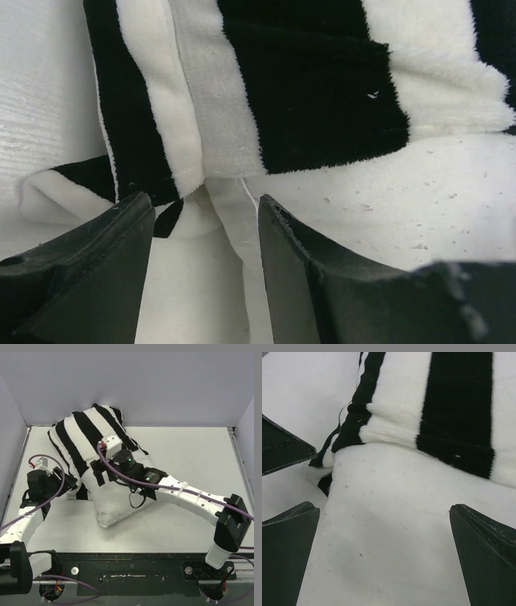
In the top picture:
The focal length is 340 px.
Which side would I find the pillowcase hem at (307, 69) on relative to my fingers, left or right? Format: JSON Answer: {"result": "right"}
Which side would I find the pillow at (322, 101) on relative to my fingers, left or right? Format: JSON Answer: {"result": "right"}
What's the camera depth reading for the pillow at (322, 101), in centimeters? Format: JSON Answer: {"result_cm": 17.1}
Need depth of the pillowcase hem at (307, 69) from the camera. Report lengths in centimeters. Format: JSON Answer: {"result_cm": 16.8}
